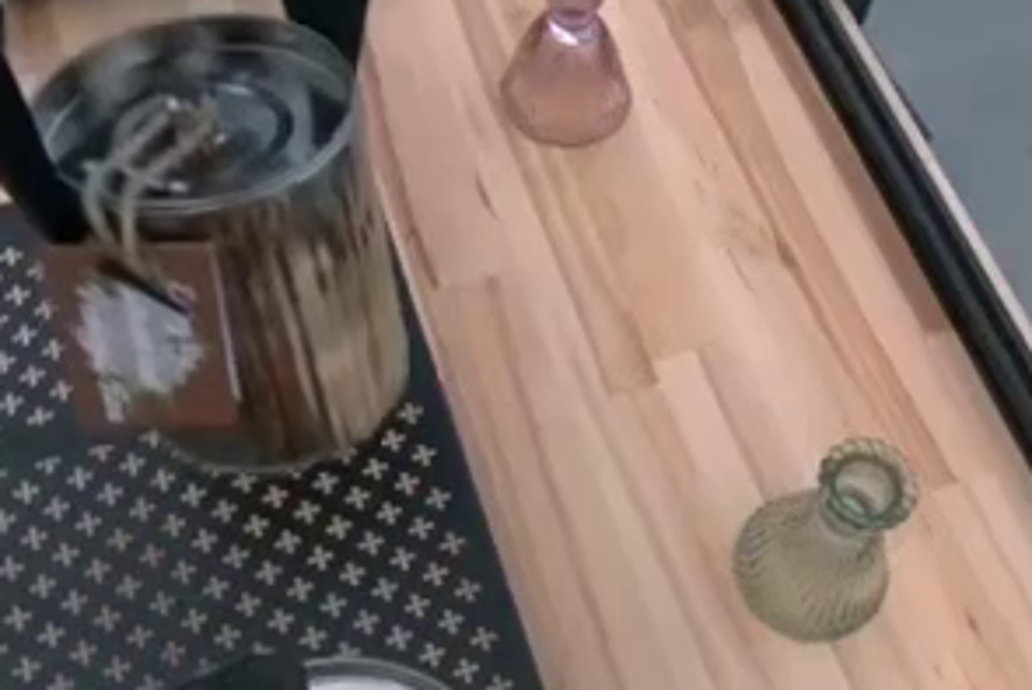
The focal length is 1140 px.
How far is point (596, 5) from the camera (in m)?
0.554
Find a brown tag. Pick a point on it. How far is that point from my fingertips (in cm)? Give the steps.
Where the fingertips would meet: pixel (735, 686), depth ≈ 10.9 cm
Brown tag: pixel (148, 362), depth ≈ 26.1 cm
Ahead = object depth - fingertip depth = 26.1 - 10.9 = 15.2 cm
Right of the fingertips ≈ -12.1 cm
Down from the fingertips ≈ -4.9 cm
Distance = sqrt(ahead^2 + right^2 + down^2) = sqrt(15.2^2 + (-12.1)^2 + (-4.9)^2) = 20.0 cm
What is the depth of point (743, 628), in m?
0.499
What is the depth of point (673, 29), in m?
0.643
